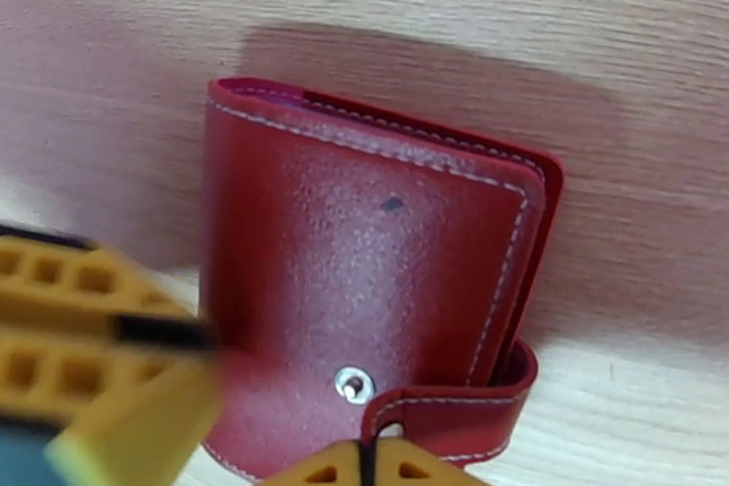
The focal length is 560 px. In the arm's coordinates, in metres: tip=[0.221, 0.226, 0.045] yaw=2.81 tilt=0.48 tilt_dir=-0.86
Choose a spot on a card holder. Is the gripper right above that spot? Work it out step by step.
Card holder: pixel (370, 257)
Going straight down, the gripper lands at: (439, 361)
Offset right in the picture ≈ -0.007 m
Offset up in the picture ≈ 0.033 m
Picture right, in the arm's axes = (cos(yaw), sin(yaw)) = (cos(2.81), sin(2.81)) = (-0.946, 0.326)
Picture up, in the arm's axes = (-sin(yaw), cos(yaw)) = (-0.326, -0.946)
Move = offset right · picture right + offset up · picture up = -0.007 · (-0.946, 0.326) + 0.033 · (-0.326, -0.946) = (-0.004, -0.034) m
Target = tip + move = (0.221, 0.226) + (-0.004, -0.034) = (0.217, 0.192) m
Length of the move = √((-0.004)² + (-0.034)²) = 0.034 m
Lined up (within 0.02 m)? 0.034 ≥ 0.02, so no
